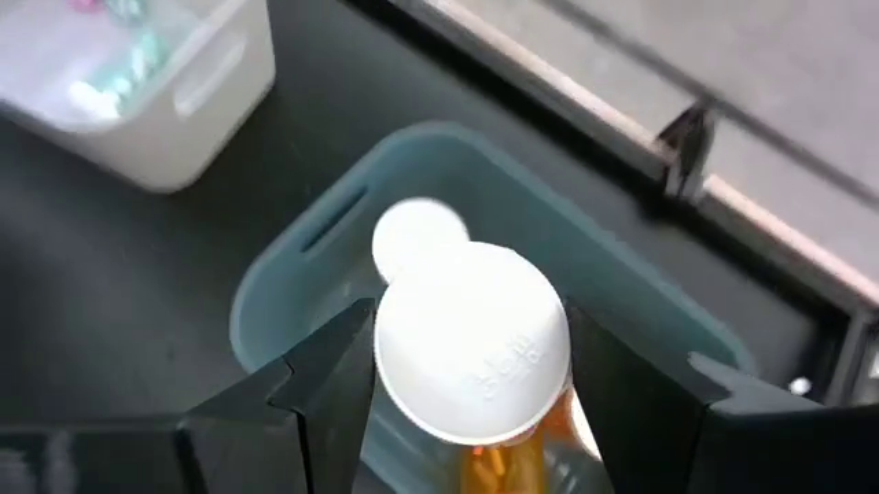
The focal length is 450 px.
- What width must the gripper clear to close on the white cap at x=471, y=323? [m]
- 0.042 metres
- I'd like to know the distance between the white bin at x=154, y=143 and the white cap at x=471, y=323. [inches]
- 8.0 inches
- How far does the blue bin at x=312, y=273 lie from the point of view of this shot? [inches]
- 8.9 inches
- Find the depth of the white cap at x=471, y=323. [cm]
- 9.7 centimetres
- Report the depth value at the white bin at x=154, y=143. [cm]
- 22.0 centimetres
